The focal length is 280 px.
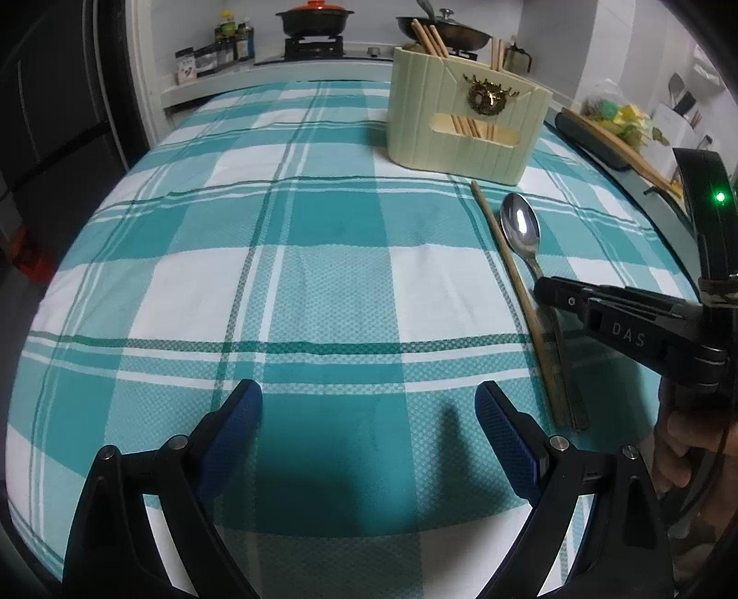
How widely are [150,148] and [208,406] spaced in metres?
0.78

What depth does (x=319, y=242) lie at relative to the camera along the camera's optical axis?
191 millimetres

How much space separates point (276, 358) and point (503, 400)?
0.357 ft

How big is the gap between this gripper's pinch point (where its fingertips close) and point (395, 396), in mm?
17

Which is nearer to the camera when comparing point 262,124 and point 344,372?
point 344,372

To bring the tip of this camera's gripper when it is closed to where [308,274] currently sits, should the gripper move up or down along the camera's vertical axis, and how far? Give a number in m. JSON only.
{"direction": "up", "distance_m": 0.054}

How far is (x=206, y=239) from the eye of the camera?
18.9cm

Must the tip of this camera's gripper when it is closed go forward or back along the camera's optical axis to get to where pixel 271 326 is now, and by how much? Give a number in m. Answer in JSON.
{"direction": "forward", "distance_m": 0.020}

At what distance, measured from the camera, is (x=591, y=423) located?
0.403ft

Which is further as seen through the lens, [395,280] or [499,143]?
[499,143]

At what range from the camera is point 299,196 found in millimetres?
222

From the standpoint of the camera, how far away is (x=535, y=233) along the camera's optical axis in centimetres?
19.8

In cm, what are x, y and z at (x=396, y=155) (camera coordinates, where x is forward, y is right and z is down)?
(26.1, 3.1, -15.2)

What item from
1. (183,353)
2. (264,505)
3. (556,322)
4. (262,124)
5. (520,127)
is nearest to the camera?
(264,505)

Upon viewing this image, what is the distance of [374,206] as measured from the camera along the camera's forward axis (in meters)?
0.22

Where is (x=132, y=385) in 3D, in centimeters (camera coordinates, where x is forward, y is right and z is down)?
(11.9, -13.6, 4.7)

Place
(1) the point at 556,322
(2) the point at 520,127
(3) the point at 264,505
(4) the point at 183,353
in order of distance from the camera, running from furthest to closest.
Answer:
(2) the point at 520,127
(1) the point at 556,322
(4) the point at 183,353
(3) the point at 264,505

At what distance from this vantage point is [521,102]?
18.7 centimetres

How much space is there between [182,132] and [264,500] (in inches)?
20.97

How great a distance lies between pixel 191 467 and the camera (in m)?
0.06

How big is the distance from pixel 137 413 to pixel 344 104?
500mm

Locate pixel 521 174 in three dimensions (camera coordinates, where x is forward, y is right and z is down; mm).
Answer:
(262, 174, -147)

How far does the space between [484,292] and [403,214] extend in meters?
0.09

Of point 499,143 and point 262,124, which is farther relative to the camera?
point 262,124

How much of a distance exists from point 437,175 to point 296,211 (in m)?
0.15

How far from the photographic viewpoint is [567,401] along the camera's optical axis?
132 millimetres

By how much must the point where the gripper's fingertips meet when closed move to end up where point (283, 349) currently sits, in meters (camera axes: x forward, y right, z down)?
(0.013, -0.043, -0.012)
